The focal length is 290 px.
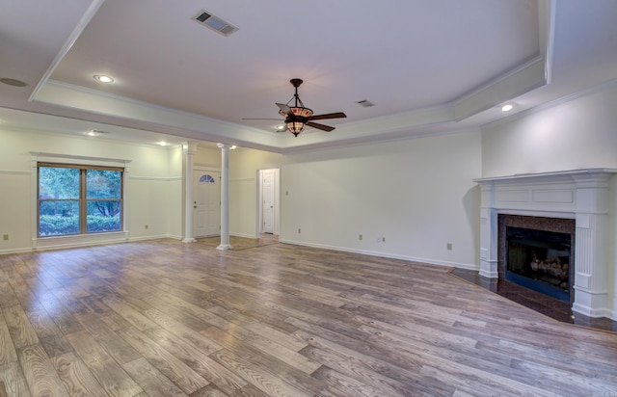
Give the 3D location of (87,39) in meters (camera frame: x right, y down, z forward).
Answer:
(-2.17, -1.57, 2.89)

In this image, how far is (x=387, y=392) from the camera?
197cm

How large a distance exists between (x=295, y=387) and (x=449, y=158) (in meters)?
4.91

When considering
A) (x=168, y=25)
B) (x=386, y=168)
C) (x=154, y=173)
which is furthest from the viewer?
(x=154, y=173)

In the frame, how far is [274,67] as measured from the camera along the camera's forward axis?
355 cm

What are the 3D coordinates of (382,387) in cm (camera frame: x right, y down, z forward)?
(51, 130, 202)

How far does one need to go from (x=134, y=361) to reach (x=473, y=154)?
562 centimetres

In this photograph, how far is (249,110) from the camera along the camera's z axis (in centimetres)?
523

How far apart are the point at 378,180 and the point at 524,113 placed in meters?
2.84

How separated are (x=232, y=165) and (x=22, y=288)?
20.2ft

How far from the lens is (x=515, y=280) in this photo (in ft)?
14.9

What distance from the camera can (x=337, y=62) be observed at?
3418 mm

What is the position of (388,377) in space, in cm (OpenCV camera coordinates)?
(59, 130, 214)

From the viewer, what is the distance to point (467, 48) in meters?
3.11

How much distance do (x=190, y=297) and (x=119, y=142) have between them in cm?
634

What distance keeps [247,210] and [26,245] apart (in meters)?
5.25

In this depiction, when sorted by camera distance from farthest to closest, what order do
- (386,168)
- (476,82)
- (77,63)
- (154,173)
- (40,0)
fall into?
(154,173) → (386,168) → (476,82) → (77,63) → (40,0)

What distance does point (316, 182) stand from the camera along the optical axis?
751 centimetres

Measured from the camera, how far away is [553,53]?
2553mm

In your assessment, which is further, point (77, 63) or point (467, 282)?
point (467, 282)

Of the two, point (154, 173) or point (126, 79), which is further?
point (154, 173)

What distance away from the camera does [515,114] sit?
14.4ft

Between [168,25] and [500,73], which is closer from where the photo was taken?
[168,25]
